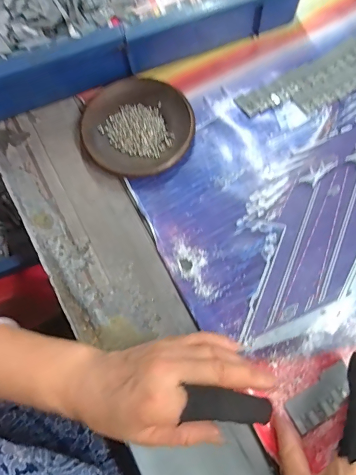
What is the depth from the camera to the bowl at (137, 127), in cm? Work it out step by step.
Opposite edges: (79, 127), (195, 127)
Physical span across the view ≈ 12.0 cm
Span in the image = 195 − 79 = 116 px
Focal length ≈ 370 px
Distance from the camera = focal length × physical span ÷ span in the image = 370 × 12.0 ÷ 116 = 38.3 cm
